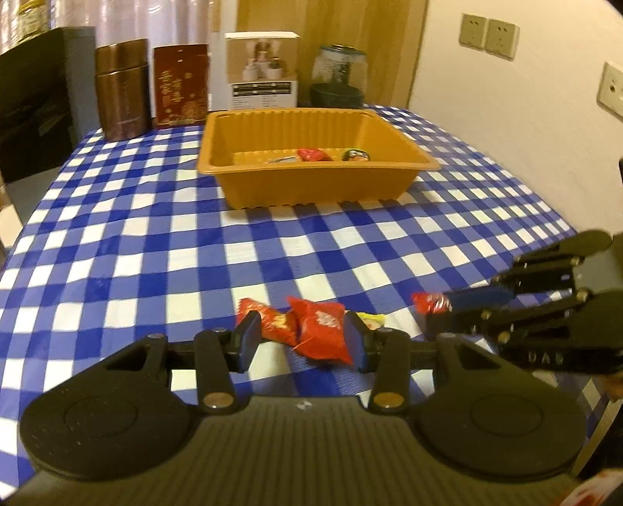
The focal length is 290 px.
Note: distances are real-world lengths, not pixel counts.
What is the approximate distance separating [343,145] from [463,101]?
398 mm

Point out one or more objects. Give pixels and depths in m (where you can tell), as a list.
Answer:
- white box (263, 70): 0.458 m
- brown canister (122, 88): 0.398 m
- yellow-green packet (371, 320)
- orange tray (311, 182): 0.309 m
- red tin (180, 86): 0.455 m
- glass jar (338, 75)

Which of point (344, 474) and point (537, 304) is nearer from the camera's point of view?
point (344, 474)

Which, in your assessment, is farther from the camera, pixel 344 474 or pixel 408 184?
pixel 408 184

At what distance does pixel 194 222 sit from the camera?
0.970 ft

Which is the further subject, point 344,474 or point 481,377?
point 481,377

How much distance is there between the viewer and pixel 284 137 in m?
0.444

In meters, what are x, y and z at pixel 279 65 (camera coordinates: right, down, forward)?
(-0.045, -0.330, 0.460)

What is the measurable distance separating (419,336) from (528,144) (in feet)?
1.735

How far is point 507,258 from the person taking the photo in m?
0.296

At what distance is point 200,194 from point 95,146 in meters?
0.320

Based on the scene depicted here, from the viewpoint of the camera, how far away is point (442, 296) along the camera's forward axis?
0.185 metres

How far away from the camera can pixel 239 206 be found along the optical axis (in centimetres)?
31.9

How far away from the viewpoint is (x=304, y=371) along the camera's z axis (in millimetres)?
187

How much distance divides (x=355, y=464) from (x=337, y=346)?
0.136 metres

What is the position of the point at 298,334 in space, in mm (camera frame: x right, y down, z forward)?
(-4, 61, 192)

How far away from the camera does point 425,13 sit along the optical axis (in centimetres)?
56.7

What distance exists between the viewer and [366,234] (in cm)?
30.7
